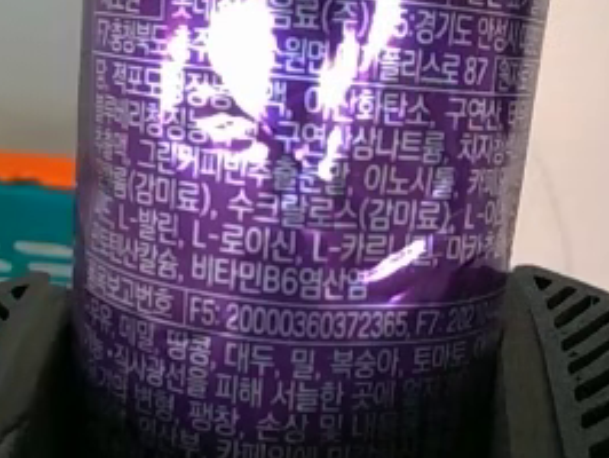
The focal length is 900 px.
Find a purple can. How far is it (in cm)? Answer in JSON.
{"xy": [298, 140], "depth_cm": 9.0}
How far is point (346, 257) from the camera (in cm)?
9.3
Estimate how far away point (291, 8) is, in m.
0.09
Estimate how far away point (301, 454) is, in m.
0.10
